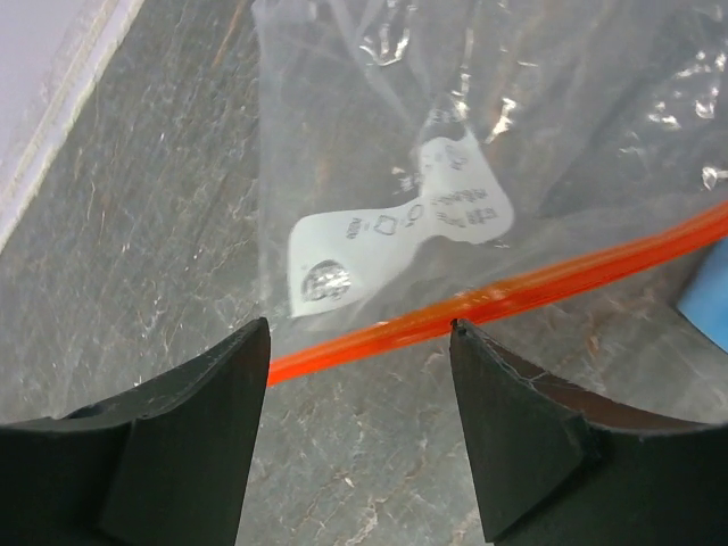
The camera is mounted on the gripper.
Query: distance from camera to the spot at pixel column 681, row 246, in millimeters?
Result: 173 mm
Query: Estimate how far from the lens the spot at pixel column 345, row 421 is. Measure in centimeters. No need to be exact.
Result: 25 cm
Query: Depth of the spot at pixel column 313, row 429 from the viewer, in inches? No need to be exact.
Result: 10 in
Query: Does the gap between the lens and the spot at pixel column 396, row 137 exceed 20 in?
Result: No
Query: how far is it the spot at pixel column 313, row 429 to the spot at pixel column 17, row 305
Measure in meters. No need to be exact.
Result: 0.47 m
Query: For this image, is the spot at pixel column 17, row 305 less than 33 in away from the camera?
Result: Yes
